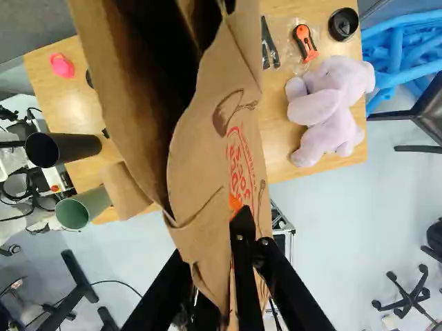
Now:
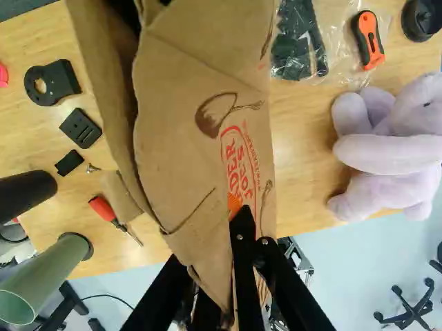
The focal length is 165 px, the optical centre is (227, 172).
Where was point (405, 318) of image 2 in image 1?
[402, 305]
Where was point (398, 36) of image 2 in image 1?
[326, 39]
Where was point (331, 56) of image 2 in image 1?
[281, 55]
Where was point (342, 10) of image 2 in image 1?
[286, 25]
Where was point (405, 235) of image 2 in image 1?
[392, 219]
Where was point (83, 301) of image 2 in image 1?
[93, 286]
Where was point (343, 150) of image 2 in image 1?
[291, 112]
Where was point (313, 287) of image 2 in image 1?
[308, 271]
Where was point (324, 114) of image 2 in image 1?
[281, 94]
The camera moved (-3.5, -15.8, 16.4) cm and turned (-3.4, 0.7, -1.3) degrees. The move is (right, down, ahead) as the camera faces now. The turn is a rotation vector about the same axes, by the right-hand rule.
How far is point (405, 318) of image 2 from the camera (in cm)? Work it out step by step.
Same point in image 1: (402, 305)
Lens distortion: too large to triangulate
Depth ≈ 149.4 cm
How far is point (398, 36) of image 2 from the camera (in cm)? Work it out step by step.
Same point in image 1: (326, 39)
Lens distortion: too large to triangulate
Depth ≈ 31.5 cm
